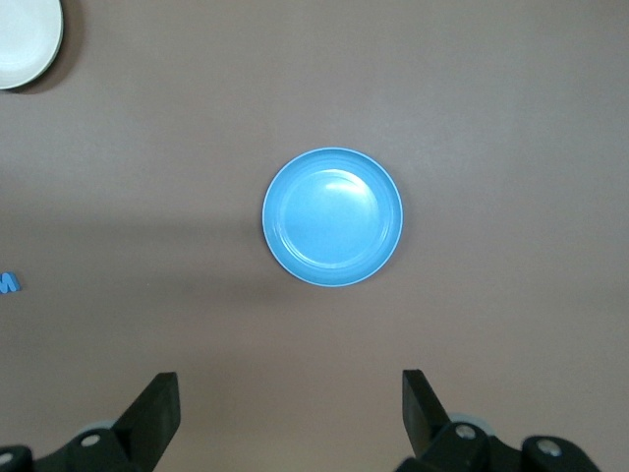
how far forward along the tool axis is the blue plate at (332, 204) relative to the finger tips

~396 mm

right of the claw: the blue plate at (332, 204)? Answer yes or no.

yes

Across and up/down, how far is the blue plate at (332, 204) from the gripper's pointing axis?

right by 38 mm, then up by 63 mm

